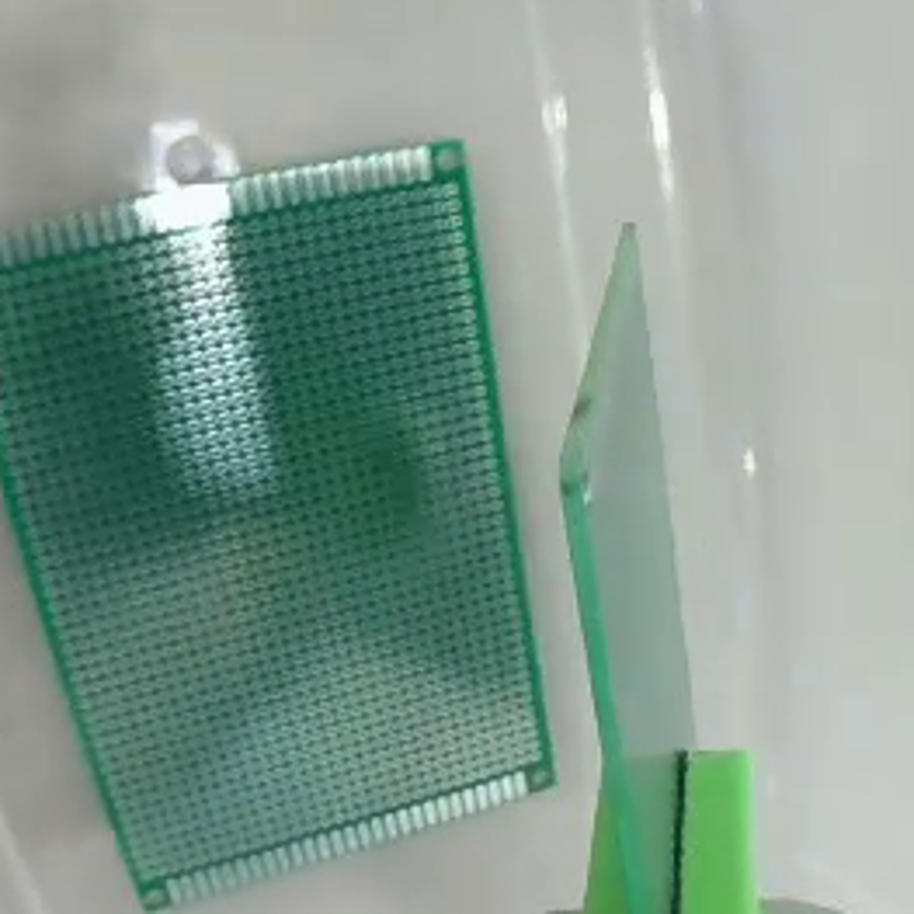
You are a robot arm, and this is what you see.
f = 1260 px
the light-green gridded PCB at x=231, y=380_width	8 cm
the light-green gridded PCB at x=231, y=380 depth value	19 cm
